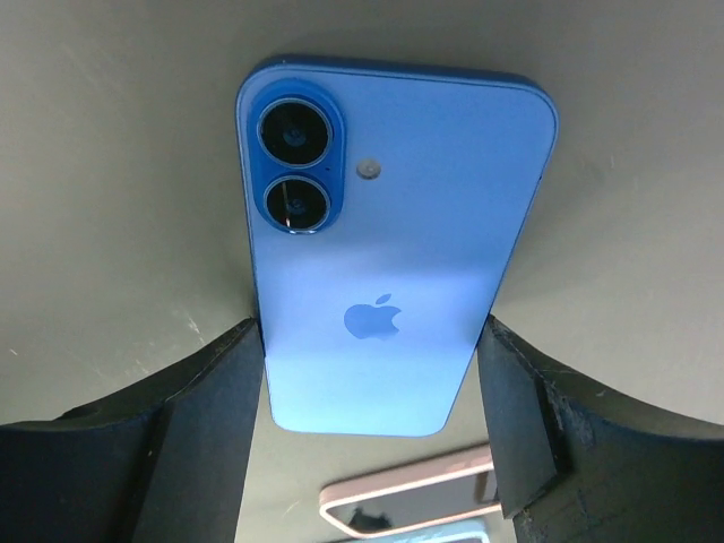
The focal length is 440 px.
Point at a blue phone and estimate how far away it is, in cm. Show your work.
Pixel: (390, 283)
Opposite edges: (251, 239), (507, 263)
Size in pixels = √((507 - 251)² + (263 - 239)²) = 257 px
Actual size ≈ 7.0 cm
Distance from the camera = focal length × actual size / size in pixels = 440 × 7.0 / 257 = 12.0 cm
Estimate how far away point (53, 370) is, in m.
0.162
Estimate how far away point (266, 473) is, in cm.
24.5
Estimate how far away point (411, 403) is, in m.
0.166
